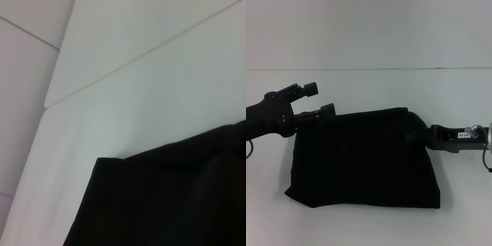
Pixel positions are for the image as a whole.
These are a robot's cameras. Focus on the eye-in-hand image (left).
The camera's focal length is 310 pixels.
**Question:** Could you estimate how far the surface at (158, 156) is from the camera?
A: 15.7cm
B: 32.3cm
**Answer:** B

**Question:** How far back from the lens is the surface at (173, 90)?
A: 37.0cm
B: 23.7cm
**Answer:** A

**Question:** how about the surface at (176, 186), is it farther than 13cm from the camera
A: Yes
B: No
**Answer:** A

**Question:** Pick the nearer of the surface at (73, 160) and the surface at (232, 111).
A: the surface at (232, 111)
B: the surface at (73, 160)
**Answer:** A

**Question:** From where the camera is, is the surface at (85, 32) the more distant one compared to the surface at (237, 50)?
A: No
B: Yes
**Answer:** B

